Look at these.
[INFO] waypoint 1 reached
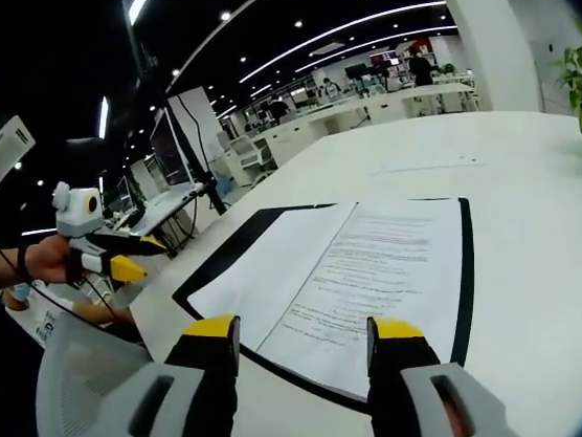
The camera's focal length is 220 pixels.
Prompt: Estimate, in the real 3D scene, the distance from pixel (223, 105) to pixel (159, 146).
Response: The distance of pixel (223, 105) from pixel (159, 146) is about 5.57 m.

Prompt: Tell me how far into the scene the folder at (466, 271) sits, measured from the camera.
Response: The folder at (466, 271) is at a depth of 0.18 m.

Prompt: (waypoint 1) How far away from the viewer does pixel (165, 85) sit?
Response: Pixel (165, 85) appears at a camera distance of 3.35 m.

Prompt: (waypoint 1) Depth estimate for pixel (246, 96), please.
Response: Seen from the camera, pixel (246, 96) lies at a depth of 5.39 m.

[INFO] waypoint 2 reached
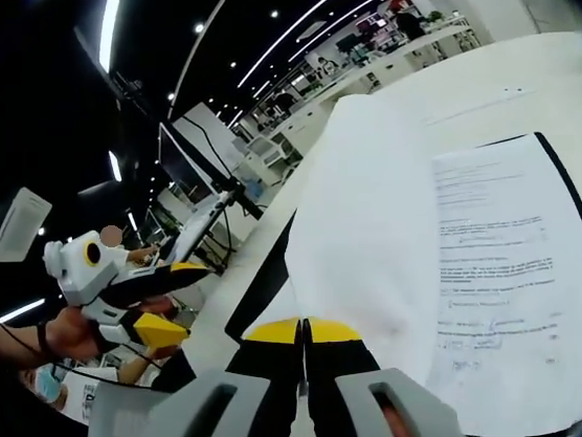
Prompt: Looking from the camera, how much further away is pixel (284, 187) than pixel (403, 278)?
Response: The depth of pixel (284, 187) exceeds that of pixel (403, 278) by 0.53 m.

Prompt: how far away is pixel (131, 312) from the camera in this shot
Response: Pixel (131, 312) is at a depth of 0.15 m.

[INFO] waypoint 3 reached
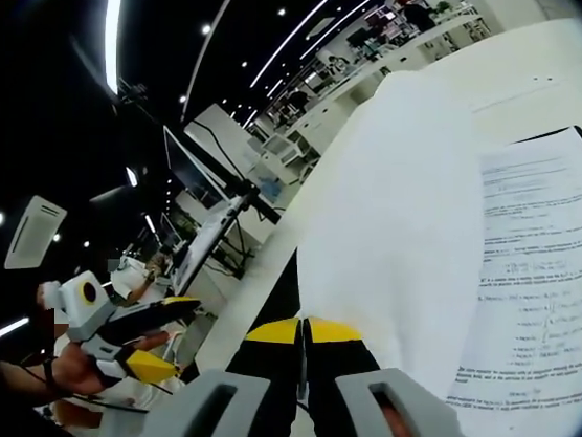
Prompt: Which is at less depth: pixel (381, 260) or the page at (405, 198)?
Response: Of pixel (381, 260) and the page at (405, 198), the one in front from the camera's view is pixel (381, 260).

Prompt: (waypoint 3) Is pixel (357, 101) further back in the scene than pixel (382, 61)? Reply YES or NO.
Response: YES

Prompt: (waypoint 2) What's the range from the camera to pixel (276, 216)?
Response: The distance between the camera and pixel (276, 216) comes out to 0.56 m.

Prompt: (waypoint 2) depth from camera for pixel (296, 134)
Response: The z-distance from the camera to pixel (296, 134) is 2.75 m.

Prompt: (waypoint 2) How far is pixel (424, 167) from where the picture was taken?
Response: The range from the camera to pixel (424, 167) is 0.26 m.

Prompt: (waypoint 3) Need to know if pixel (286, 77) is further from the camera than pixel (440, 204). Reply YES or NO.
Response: YES

